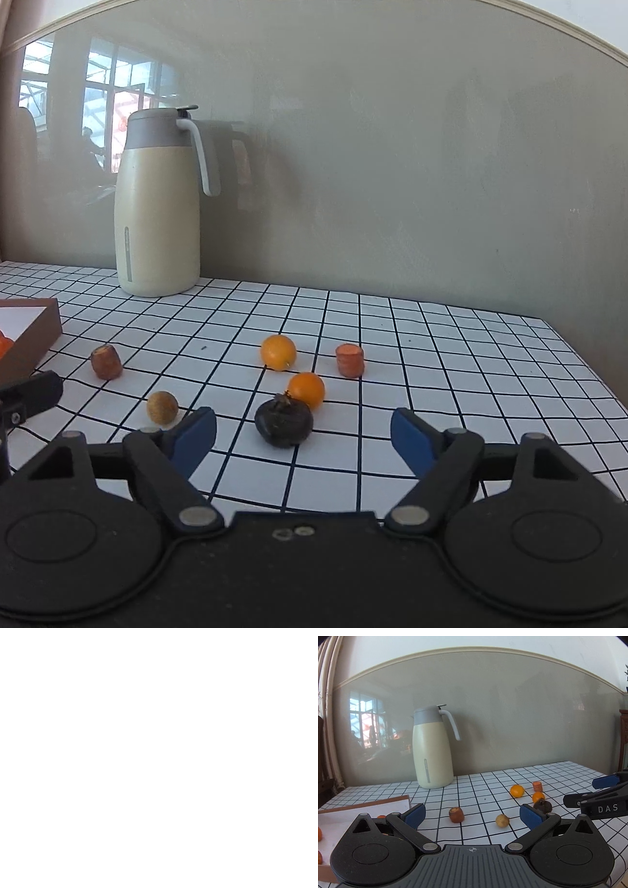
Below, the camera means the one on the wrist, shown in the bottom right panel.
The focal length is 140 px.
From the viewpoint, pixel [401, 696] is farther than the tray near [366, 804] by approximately 219 millimetres.
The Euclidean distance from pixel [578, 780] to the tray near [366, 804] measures 645 millimetres.
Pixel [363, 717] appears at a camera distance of 496 millimetres.
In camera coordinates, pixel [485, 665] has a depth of 505 millimetres.
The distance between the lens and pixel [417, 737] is 432 millimetres.
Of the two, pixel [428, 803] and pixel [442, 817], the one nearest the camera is pixel [442, 817].
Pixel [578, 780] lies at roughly 402 millimetres from the camera.
